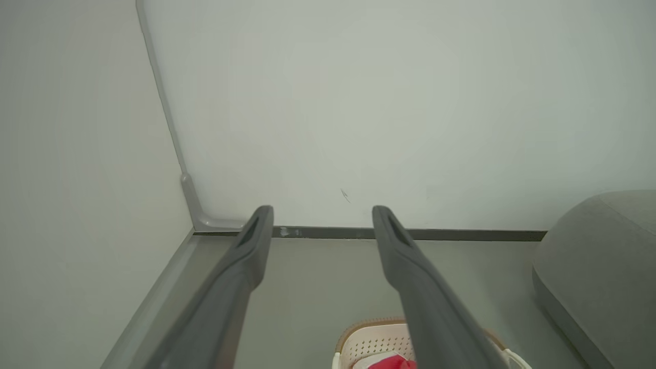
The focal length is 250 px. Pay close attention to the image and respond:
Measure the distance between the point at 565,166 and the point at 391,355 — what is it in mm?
775

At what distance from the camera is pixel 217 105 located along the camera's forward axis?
26.23 inches

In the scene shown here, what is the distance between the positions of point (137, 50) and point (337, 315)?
2.632ft

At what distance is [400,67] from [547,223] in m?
0.76

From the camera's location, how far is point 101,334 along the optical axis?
44.6cm

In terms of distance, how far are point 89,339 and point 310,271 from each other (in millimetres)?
506

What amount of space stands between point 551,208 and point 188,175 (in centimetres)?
118.7

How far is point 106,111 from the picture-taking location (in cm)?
46.6

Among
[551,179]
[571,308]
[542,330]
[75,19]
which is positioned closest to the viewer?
[75,19]

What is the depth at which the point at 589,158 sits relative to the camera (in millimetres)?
710

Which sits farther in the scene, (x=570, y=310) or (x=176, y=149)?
(x=176, y=149)

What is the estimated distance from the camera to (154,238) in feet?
1.97

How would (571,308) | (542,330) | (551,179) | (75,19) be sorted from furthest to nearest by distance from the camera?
(551,179) → (542,330) → (571,308) → (75,19)

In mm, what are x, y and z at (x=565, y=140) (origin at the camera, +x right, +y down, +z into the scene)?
(694, -161, 686)

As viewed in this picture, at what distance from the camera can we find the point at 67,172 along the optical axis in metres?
0.39

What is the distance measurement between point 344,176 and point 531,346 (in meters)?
0.64

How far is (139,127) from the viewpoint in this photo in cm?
55.9

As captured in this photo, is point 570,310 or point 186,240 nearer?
point 570,310

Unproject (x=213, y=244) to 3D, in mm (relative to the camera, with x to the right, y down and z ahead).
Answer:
(-392, 166, 832)

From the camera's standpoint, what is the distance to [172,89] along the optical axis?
0.65m

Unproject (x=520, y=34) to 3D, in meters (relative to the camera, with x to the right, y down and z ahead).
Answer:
(0.464, -0.390, 0.564)

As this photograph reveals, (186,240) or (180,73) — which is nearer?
(180,73)

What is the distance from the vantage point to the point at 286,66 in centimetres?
61.9
